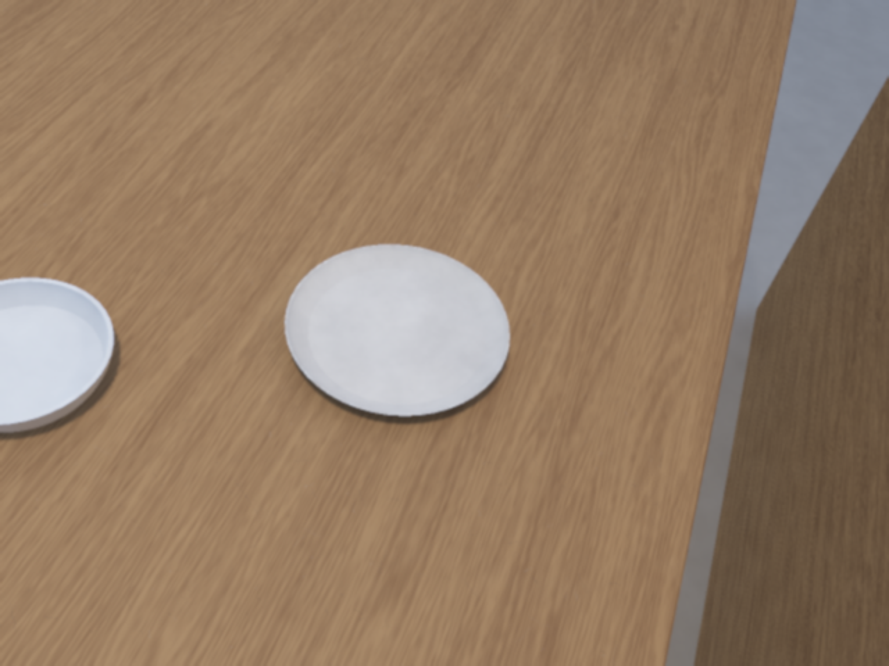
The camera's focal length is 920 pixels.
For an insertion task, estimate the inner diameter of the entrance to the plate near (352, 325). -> 18.2 centimetres
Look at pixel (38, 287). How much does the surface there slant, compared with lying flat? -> 71°
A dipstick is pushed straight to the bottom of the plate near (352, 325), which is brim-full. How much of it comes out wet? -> 1.2 centimetres
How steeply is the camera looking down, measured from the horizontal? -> 49°
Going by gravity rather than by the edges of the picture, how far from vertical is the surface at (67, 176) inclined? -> 90°
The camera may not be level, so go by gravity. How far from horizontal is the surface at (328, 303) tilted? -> 0°
